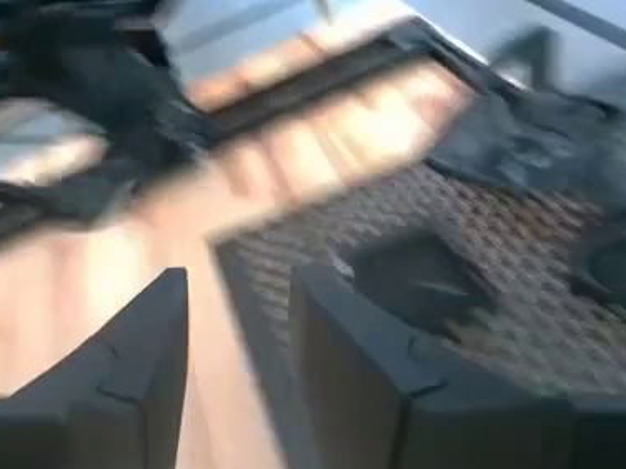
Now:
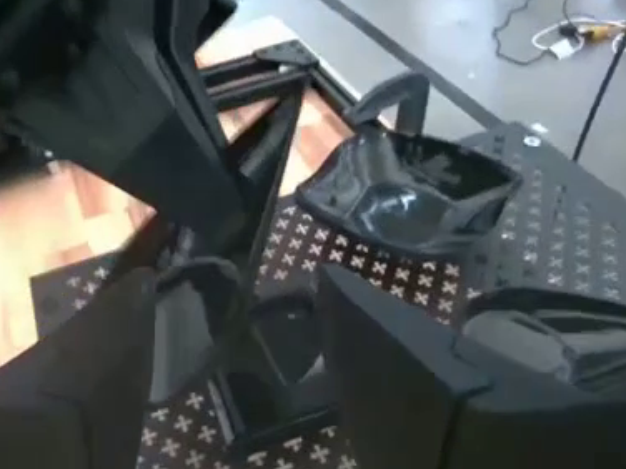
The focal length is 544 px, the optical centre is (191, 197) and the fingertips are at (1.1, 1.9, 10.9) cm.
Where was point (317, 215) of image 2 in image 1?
[442, 170]
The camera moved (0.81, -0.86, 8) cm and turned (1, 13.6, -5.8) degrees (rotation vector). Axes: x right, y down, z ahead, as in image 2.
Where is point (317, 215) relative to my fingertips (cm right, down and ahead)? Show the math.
Match in image 1: (442, 170)
Lens distortion: small, but the point shifts too little to triangulate reliably
Estimated depth ≈ 27.5 cm
Right of the camera = (x - centre x) * depth / focal length = (317 - 191) * 27.5 / 544 = 6.4 cm
Down from the camera = (y - centre y) * depth / focal length = (215 - 197) * 27.5 / 544 = 0.9 cm
Offset = (right, down, depth) - fingertips = (6.4, 0.9, 27.5) - (1.1, 1.9, 10.9) = (5.3, -1.0, 16.6) cm
Between the fingers? no
